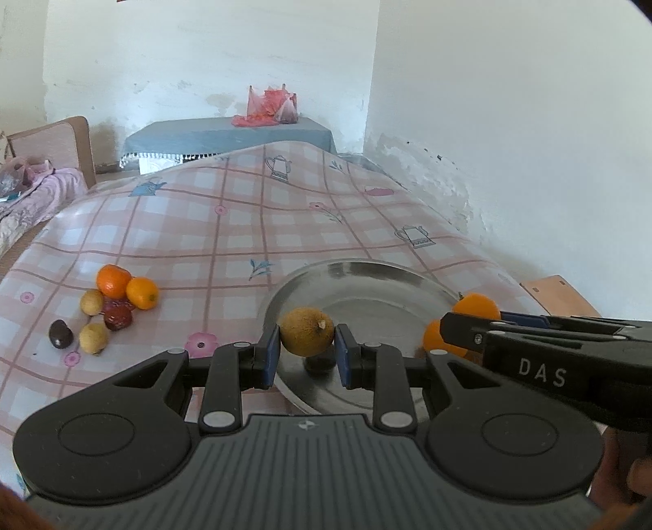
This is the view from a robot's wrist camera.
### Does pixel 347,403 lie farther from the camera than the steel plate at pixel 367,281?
No

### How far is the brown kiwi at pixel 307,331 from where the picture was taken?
131 mm

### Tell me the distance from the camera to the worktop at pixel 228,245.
380 mm

